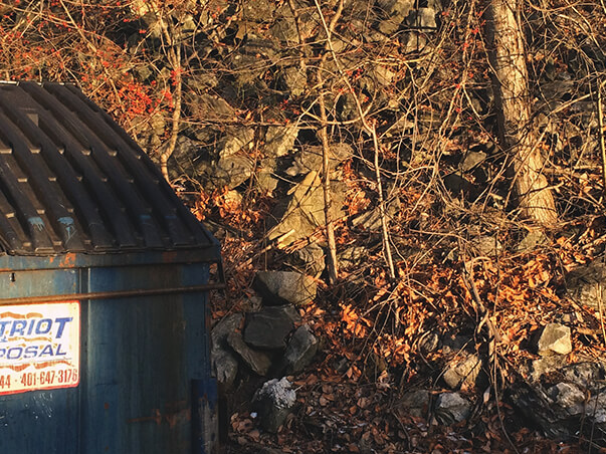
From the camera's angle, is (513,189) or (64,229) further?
(513,189)

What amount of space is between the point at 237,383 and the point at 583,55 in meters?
5.03

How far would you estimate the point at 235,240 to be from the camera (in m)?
9.49

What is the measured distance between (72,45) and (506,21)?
5.11 meters

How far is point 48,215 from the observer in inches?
185

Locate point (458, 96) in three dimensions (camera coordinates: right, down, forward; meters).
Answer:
(1.71, -1.43, 9.80)

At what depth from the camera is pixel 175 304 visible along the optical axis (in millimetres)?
5047

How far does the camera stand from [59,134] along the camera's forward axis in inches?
208

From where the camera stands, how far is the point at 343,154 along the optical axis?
1005 centimetres

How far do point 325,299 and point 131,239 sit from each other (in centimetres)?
396

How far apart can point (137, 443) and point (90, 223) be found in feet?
3.87

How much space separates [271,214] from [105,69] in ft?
9.42

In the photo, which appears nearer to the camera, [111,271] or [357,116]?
[111,271]

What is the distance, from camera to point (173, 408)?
16.5 feet

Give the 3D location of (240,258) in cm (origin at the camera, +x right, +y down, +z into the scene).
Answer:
(-62, 32, 922)

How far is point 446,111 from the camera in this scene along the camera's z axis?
9947 mm

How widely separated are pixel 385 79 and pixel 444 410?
14.9 feet

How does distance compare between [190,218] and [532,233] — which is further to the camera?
[532,233]

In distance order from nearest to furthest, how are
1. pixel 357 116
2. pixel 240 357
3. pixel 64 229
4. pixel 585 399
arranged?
pixel 64 229 → pixel 585 399 → pixel 240 357 → pixel 357 116

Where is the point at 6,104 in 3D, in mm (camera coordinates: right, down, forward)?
(-1705, -710, 5404)

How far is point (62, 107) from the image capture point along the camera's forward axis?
5.60m

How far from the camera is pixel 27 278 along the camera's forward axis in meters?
4.56

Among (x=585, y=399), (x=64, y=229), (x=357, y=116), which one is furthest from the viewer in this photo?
(x=357, y=116)
